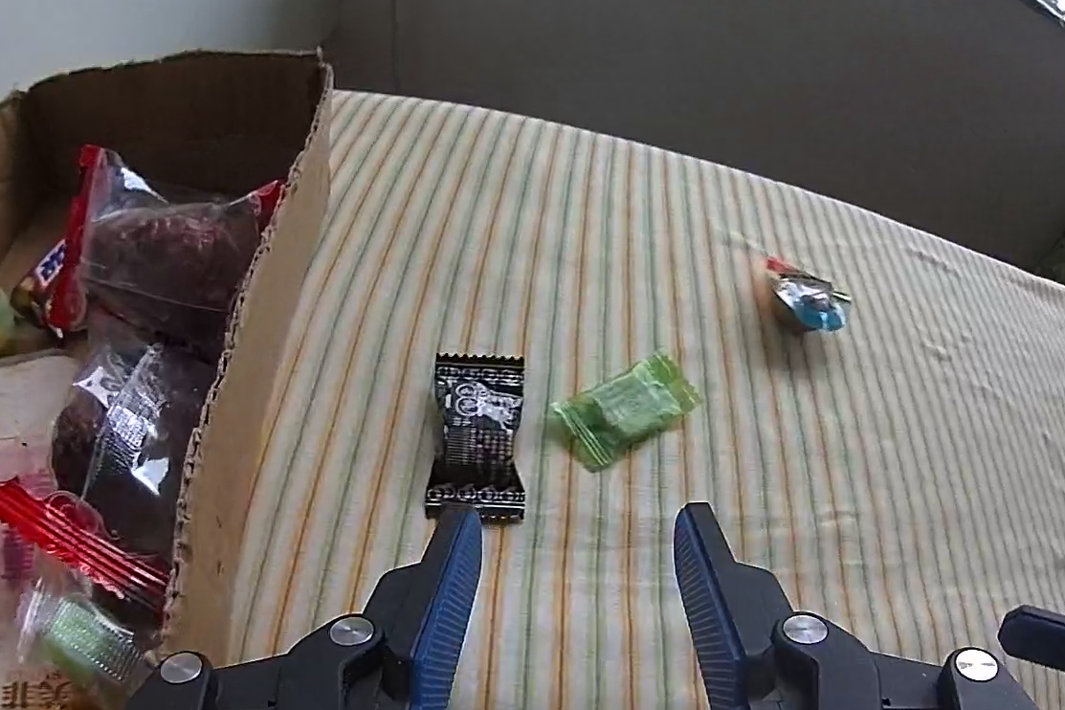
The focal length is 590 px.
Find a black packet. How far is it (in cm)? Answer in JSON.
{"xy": [480, 393], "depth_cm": 17.6}
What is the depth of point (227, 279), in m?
0.129
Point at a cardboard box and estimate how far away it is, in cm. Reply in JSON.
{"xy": [209, 122], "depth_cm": 18.8}
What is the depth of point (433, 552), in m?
0.101
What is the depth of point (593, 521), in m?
0.168
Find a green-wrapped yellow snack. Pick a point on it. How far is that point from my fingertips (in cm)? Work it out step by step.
Where the fingertips would meet: at (577, 519), depth ≈ 13.1 cm
Green-wrapped yellow snack: at (650, 393), depth ≈ 19.5 cm
Forward = object depth - fingertip depth = 19.5 - 13.1 = 6.4 cm
Right of the fingertips ≈ 2.4 cm
Down from the fingertips ≈ -2.6 cm
Total distance = √(forward² + right² + down²) = √(6.4² + 2.4² + (-2.6)²) = 7.3 cm
